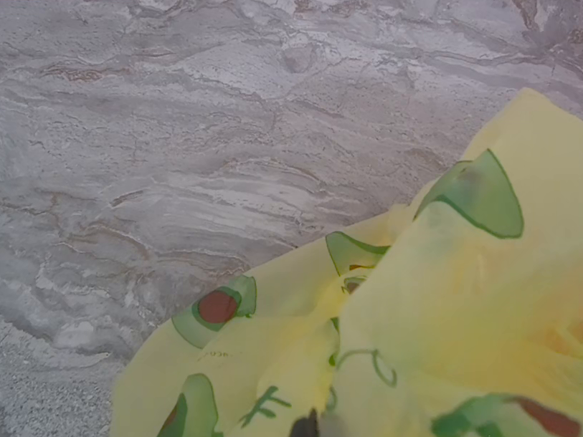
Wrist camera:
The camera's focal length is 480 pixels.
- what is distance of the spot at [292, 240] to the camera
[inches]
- I'd estimate 13.8 in.
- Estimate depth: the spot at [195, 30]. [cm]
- Maybe 43.3 cm.
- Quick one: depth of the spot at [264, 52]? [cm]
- Approximately 42.1 cm.
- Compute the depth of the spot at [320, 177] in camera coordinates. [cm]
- Somewhere near 36.9 cm.
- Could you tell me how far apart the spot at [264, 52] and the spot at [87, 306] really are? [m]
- Around 0.237 m, point to point.
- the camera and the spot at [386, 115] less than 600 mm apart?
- Yes
